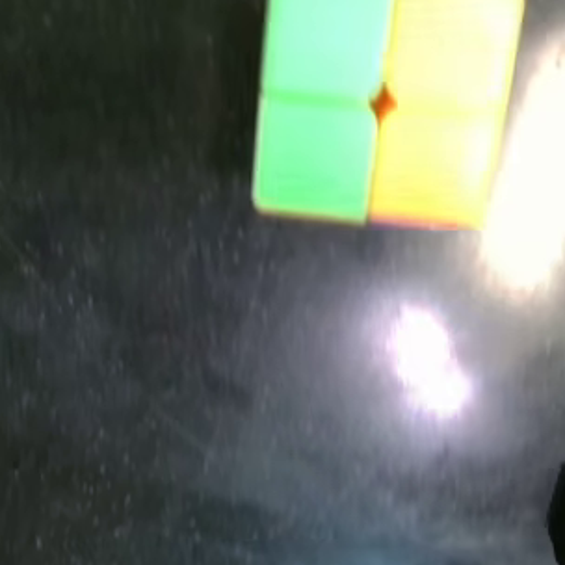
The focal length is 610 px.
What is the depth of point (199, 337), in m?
0.20
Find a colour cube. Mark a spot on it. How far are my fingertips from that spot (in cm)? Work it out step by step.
Where the fingertips would meet: pixel (277, 460), depth: about 9.9 cm
Colour cube: pixel (393, 36), depth: about 12.7 cm
Forward = object depth - fingertip depth = 12.7 - 9.9 = 2.8 cm
Right of the fingertips: about 2.4 cm
Down from the fingertips: about -8.0 cm
Total distance = sqrt(forward^2 + right^2 + down^2) = sqrt(2.8^2 + 2.4^2 + (-8.0)^2) = 8.8 cm
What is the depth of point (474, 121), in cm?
13.0
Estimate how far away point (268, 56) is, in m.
0.13
